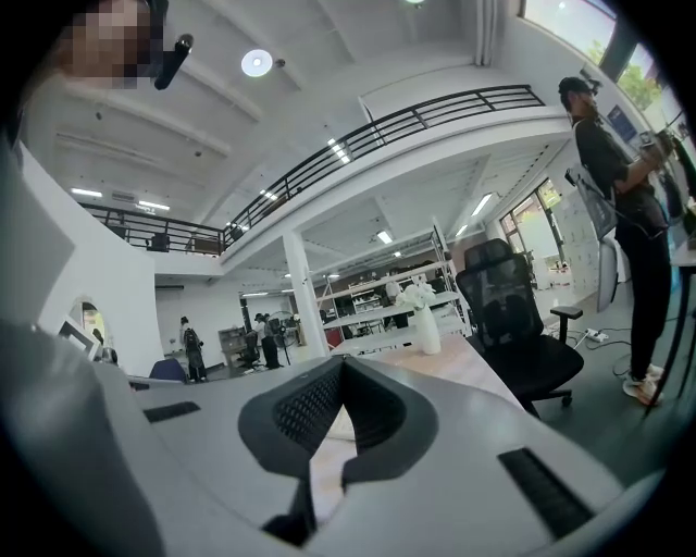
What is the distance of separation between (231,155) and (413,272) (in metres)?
6.567

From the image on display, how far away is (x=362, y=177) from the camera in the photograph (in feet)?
6.713

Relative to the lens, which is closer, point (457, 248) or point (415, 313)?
point (415, 313)

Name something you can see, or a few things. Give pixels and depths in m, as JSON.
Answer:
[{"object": "table", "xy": [463, 367], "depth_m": 0.369}]

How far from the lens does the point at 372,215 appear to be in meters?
3.328

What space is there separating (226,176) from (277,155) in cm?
183.0

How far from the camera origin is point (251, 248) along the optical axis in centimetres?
307.1

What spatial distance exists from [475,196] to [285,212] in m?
3.861

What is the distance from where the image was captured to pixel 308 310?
2.411 meters

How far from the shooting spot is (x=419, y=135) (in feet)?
5.323

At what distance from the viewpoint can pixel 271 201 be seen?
335.8 centimetres

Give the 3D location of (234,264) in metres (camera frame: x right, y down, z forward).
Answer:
(-2.616, -0.286, 3.387)

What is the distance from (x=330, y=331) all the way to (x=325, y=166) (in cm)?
296.8

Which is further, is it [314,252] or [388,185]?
[314,252]

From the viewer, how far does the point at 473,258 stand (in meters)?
0.958

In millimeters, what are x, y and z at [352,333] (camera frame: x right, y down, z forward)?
(139, 1239, 3488)

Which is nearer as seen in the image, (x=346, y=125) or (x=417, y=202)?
(x=417, y=202)

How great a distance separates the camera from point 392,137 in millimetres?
2104
